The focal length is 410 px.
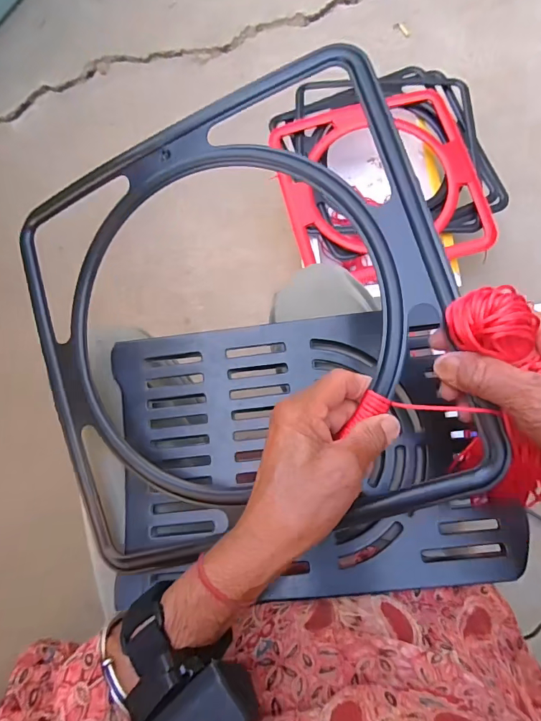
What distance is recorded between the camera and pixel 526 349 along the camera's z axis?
24.2 cm

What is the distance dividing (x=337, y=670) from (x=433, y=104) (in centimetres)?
91.3

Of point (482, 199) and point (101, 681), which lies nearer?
point (101, 681)

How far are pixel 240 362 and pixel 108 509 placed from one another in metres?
0.170

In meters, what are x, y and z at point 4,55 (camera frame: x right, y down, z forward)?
(-0.668, -0.764, 1.080)

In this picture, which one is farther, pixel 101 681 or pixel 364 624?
pixel 364 624

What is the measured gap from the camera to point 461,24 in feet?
3.561

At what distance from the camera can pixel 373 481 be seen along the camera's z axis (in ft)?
1.159

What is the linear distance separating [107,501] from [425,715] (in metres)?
0.272

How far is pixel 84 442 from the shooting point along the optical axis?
13.94 inches

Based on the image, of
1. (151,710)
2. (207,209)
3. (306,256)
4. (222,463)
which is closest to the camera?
(151,710)

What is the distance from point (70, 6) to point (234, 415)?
134.8 cm

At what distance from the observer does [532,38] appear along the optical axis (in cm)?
109.6

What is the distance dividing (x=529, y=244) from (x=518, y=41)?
56.6 cm

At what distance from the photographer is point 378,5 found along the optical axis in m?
1.124

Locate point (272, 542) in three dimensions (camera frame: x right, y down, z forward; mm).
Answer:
(1, 97, 215)

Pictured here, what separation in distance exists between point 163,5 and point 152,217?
66.7 cm

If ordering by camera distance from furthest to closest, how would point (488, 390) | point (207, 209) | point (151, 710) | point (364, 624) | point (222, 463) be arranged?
point (207, 209) > point (222, 463) > point (364, 624) > point (488, 390) > point (151, 710)

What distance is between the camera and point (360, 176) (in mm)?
934

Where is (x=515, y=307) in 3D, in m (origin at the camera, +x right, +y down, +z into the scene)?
(0.140, -0.030, 0.235)

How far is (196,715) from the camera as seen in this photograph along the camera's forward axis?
188 millimetres

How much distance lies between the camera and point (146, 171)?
0.337 meters
